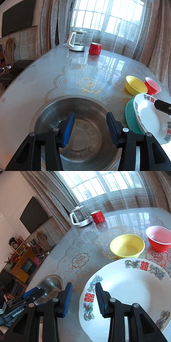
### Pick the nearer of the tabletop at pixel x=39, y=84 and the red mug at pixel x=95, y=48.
tabletop

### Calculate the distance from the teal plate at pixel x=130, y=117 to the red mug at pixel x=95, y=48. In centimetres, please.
50.3

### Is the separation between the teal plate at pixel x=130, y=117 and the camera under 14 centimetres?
No.

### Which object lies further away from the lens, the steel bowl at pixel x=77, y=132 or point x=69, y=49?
point x=69, y=49

